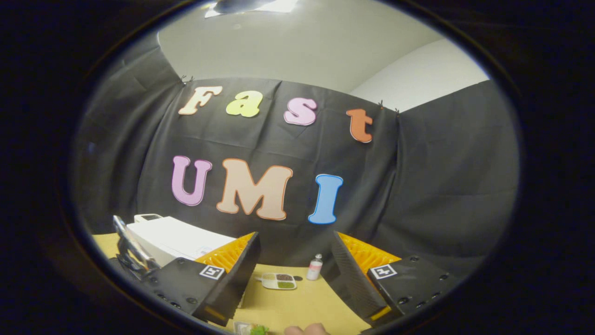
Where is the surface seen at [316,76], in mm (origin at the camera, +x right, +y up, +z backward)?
(274, 1575, -1784)

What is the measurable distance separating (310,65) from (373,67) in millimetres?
886

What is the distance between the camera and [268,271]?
633 mm

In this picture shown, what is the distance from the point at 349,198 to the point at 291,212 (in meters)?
0.351

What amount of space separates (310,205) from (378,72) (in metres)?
2.212

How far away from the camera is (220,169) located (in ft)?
2.471

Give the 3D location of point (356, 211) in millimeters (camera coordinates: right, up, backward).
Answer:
(348, -278, -810)

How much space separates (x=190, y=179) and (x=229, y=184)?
0.886 feet

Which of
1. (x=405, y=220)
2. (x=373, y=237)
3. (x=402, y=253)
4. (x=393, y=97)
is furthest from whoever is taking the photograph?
(x=393, y=97)

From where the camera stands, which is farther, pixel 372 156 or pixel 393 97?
pixel 393 97

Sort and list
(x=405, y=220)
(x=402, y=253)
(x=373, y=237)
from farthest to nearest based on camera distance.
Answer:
(x=373, y=237)
(x=405, y=220)
(x=402, y=253)

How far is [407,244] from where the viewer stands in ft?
1.833

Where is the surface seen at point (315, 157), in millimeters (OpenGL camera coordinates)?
(101, 82, -848)

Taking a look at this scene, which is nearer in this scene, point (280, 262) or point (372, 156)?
point (280, 262)

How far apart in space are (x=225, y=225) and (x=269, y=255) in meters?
0.315

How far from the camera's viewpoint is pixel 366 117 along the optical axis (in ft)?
3.120

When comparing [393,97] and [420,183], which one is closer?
[420,183]

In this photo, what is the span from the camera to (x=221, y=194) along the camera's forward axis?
2.396 ft

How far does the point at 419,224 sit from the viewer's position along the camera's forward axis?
0.555 metres

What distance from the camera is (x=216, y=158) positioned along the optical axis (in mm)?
761

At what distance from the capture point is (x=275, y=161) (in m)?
0.813

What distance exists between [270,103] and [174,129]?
73.9 centimetres

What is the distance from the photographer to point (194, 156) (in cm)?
74.3
